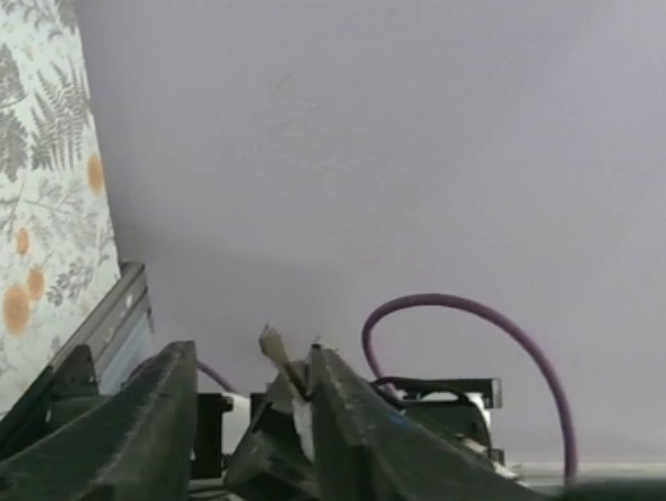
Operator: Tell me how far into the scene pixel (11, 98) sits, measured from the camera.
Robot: 51.6 centimetres
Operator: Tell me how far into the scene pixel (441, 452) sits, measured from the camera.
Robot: 8.8 centimetres
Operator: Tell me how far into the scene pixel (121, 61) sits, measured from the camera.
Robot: 71.9 centimetres
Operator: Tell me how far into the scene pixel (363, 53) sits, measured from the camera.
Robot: 71.8 centimetres
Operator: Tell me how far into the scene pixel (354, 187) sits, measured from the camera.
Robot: 76.7 centimetres
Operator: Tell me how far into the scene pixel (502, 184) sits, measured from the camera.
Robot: 76.2 centimetres
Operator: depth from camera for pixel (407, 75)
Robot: 72.5 centimetres
